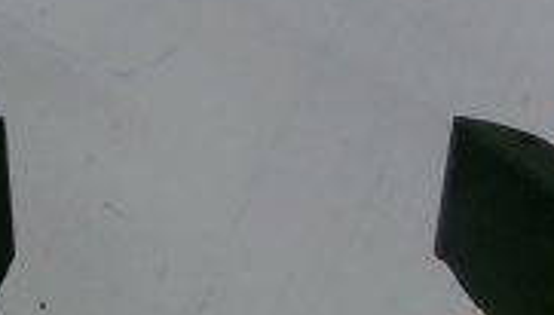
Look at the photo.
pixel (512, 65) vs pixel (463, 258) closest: pixel (463, 258)
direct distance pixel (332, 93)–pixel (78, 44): 13.9 centimeters
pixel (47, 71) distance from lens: 34.9 centimeters
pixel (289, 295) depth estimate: 34.9 centimeters
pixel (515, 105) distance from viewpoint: 35.8 centimeters
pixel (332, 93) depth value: 35.4 centimeters
